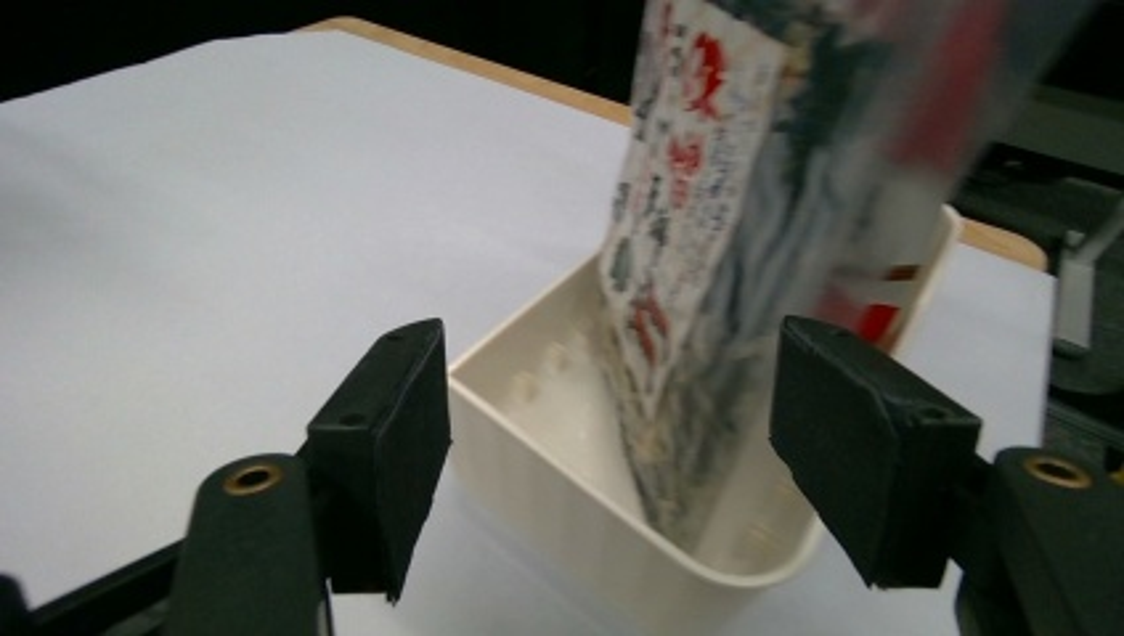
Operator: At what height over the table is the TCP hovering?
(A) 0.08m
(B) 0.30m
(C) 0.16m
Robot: C
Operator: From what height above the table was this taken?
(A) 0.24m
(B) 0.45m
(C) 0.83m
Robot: A
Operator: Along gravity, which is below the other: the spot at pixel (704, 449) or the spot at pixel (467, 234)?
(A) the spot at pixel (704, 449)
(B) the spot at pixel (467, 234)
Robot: B
